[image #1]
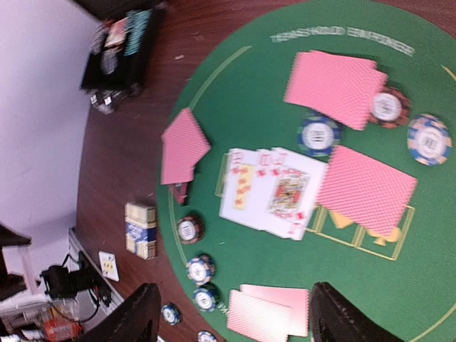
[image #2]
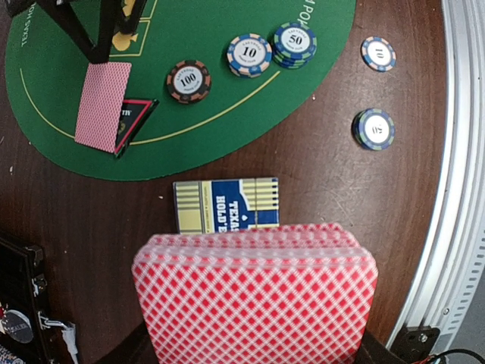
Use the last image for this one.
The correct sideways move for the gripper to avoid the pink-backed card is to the right.
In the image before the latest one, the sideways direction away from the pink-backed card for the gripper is left.
